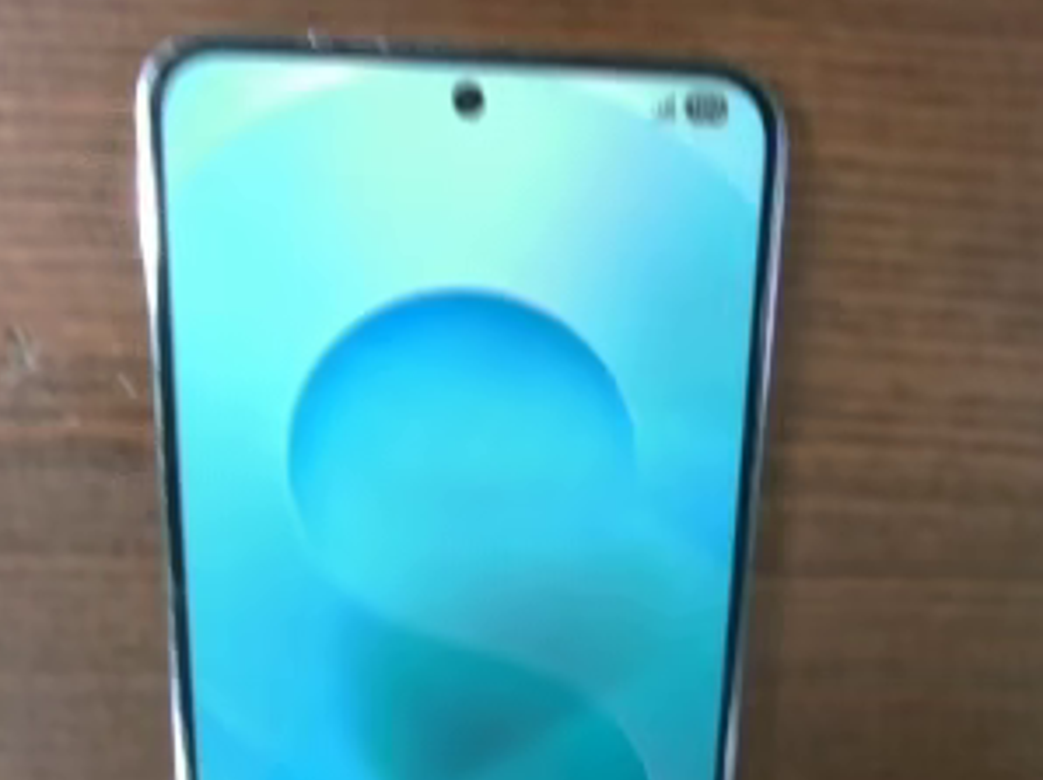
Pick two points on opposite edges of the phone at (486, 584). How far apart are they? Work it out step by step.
Physical size: about 7.0 cm
Edge pixels: (169, 584), (743, 584)
Apparent size = 743 - 169 = 574 px
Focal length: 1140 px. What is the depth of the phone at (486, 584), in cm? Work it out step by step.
Distance from the camera = focal length * physical size / apparent size = 1140 * 7.0 / 574 = 13.9 cm
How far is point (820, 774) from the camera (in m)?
0.16
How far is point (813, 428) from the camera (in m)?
0.15
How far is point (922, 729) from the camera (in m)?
0.16
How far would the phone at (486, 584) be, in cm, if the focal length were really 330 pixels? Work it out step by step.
Distance from the camera = focal length * physical size / apparent size = 330 * 7.0 / 574 = 4.0 cm
